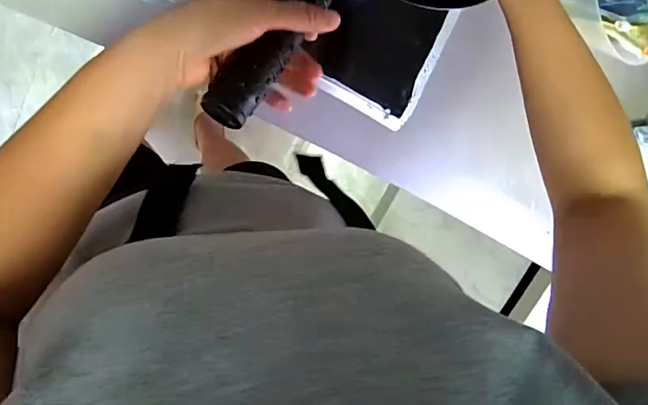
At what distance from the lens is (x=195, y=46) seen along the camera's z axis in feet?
1.001

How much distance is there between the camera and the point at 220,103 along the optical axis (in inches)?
13.44

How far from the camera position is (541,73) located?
359 mm

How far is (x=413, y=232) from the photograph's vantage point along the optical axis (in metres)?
1.306

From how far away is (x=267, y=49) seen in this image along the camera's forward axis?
0.351 m

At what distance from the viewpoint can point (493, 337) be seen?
0.732 feet

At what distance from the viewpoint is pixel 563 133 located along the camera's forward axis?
35.0cm

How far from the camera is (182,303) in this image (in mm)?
207

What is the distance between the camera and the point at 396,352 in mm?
210

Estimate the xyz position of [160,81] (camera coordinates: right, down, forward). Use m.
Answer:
(-0.104, -0.080, 0.302)
